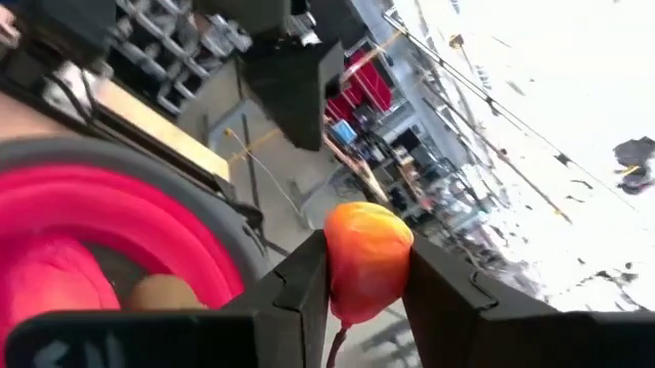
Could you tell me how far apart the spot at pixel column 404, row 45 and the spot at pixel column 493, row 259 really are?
I get 12 feet.
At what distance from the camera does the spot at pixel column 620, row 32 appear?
Maybe 10 feet.
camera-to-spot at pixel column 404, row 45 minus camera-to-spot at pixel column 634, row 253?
The spot at pixel column 404, row 45 is farther by 6 feet.
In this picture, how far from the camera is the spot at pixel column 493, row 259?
Its depth is about 16 feet.
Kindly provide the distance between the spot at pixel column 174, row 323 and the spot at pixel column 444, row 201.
Somewhere around 18 feet.
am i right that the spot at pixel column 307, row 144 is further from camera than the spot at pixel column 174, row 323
Yes.
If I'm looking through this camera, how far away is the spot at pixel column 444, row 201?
The spot at pixel column 444, row 201 sits about 17 feet away.
